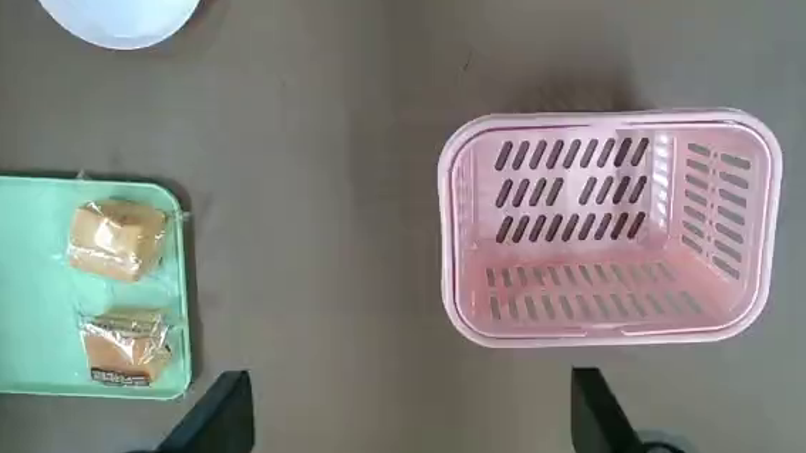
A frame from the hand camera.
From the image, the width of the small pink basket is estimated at 195mm.
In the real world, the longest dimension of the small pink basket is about 274mm.
